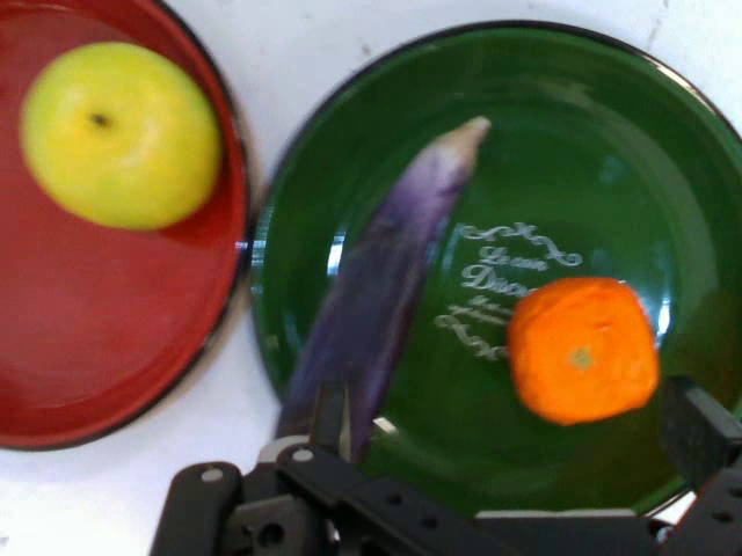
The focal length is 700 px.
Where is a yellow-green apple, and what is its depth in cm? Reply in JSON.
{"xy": [119, 132], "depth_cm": 30.3}
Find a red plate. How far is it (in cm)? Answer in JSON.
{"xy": [106, 336], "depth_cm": 37.5}
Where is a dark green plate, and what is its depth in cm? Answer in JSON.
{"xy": [649, 129], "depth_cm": 30.7}
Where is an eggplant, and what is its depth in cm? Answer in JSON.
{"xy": [383, 301], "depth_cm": 28.9}
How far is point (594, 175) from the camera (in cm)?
32.0
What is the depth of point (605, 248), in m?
0.318
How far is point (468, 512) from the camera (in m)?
0.313
